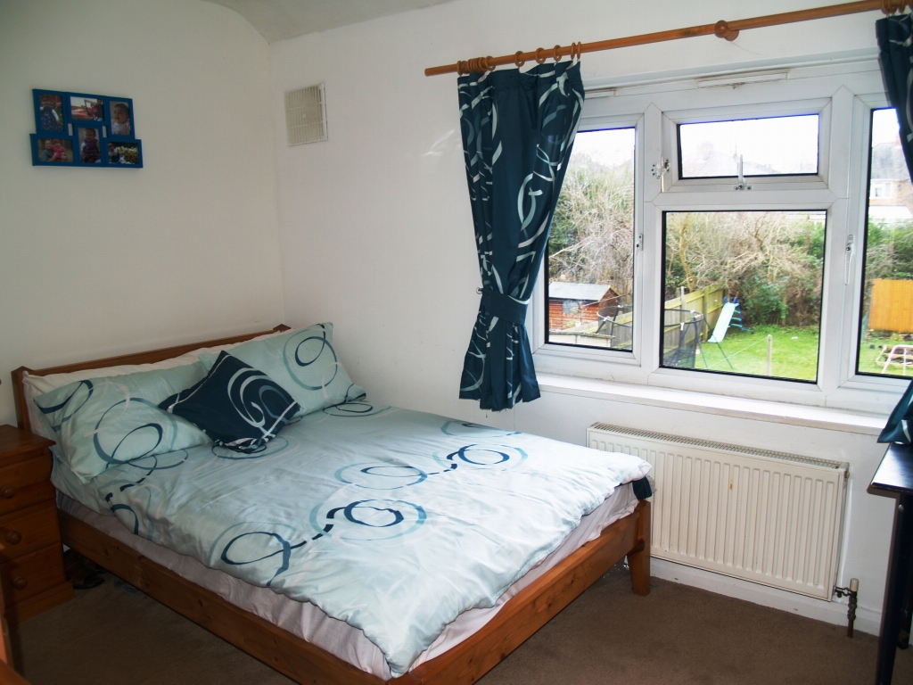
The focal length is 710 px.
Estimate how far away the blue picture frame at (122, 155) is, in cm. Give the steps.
Opposite edges: (107, 153), (141, 153)
Real size ≈ 15.3 cm
Size in the image = 141 − 107 = 34 px
Distance from the camera = focal length × real size / size in the image = 710 × 15.3 / 34 = 319.5 cm
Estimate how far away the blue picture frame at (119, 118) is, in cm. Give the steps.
Opposite edges: (120, 98), (122, 138)
Real size ≈ 18.0 cm
Size in the image = √((122 − 120)² + (138 − 98)²) = 40 px
Distance from the camera = focal length × real size / size in the image = 710 × 18.0 / 40 = 319.5 cm
